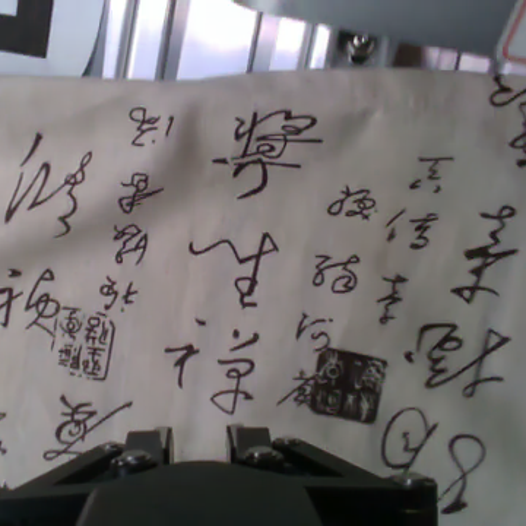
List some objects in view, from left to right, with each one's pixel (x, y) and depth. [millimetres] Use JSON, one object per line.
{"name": "silver metal frame", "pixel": [129, 28], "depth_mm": 292}
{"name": "silver metal frame", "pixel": [176, 22], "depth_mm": 289}
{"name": "silver metal frame", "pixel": [265, 37], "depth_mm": 286}

